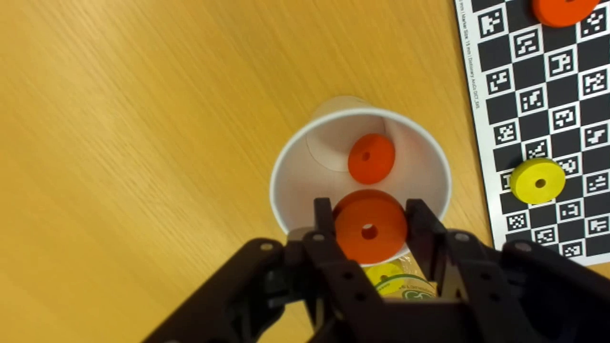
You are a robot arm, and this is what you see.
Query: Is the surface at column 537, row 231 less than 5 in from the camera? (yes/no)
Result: no
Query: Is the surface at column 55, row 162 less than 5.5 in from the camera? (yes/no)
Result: no
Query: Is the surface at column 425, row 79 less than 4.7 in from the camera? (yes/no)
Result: no
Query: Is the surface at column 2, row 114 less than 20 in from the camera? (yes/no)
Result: yes
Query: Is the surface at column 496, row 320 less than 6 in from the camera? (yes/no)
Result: yes
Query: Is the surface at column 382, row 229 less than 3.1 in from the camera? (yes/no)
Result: no
